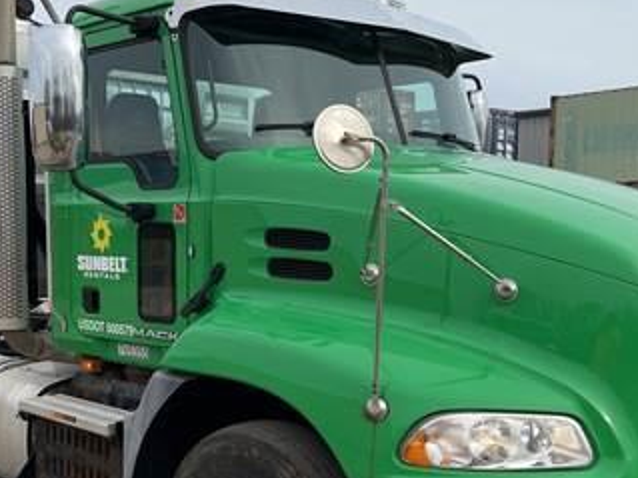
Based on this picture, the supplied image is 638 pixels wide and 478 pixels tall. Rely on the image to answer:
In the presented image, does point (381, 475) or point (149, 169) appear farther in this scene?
point (149, 169)

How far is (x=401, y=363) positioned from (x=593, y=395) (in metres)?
0.60

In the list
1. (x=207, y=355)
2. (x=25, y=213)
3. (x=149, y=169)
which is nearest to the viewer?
(x=207, y=355)

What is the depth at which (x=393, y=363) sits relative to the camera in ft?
10.6

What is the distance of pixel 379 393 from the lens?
3109 millimetres

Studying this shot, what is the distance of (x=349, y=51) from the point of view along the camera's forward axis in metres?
4.42

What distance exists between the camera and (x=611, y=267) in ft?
10.5

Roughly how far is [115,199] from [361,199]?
1.35 m

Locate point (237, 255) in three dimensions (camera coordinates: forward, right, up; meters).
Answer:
(3.95, -0.32, -0.06)

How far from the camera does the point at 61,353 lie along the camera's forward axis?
16.6 feet

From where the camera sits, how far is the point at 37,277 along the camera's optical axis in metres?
5.41

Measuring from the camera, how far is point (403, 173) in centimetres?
378

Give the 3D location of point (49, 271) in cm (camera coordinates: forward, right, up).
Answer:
(503, -137, -16)

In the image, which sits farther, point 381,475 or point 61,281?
point 61,281

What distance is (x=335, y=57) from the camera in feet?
14.3

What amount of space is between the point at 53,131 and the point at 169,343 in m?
1.01

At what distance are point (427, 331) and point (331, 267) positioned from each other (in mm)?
456

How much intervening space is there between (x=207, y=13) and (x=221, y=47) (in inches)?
5.8

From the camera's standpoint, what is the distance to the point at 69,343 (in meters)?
4.82

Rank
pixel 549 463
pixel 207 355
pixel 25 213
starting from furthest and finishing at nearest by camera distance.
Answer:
1. pixel 25 213
2. pixel 207 355
3. pixel 549 463

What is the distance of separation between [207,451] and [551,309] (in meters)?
1.33

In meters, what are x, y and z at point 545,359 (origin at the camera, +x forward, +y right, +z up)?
(3.23, 0.72, -0.38)

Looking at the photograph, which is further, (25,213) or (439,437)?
(25,213)
